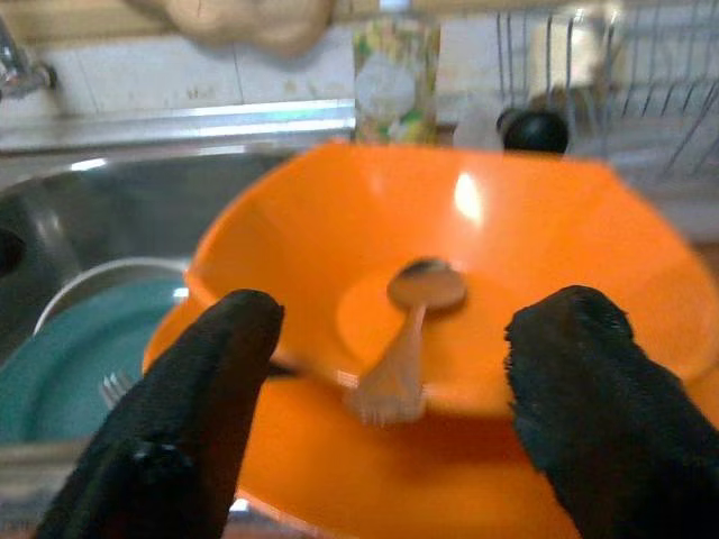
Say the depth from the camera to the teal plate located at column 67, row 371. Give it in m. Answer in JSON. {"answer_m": 0.380}
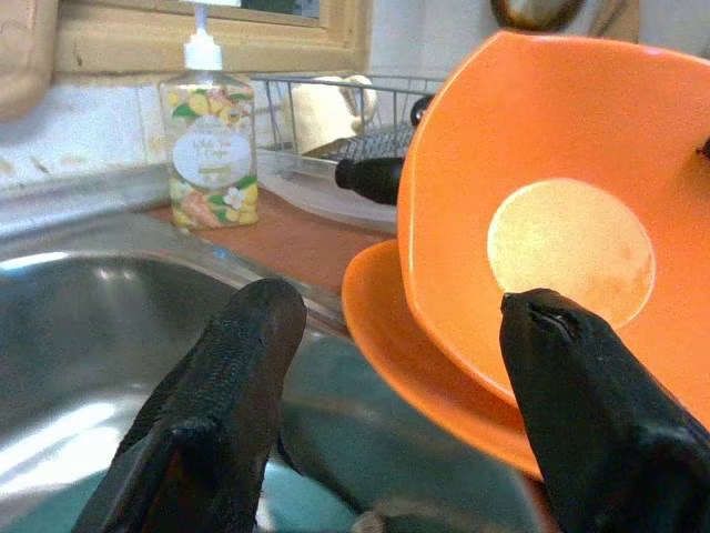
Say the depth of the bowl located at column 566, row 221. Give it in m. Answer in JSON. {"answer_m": 0.243}
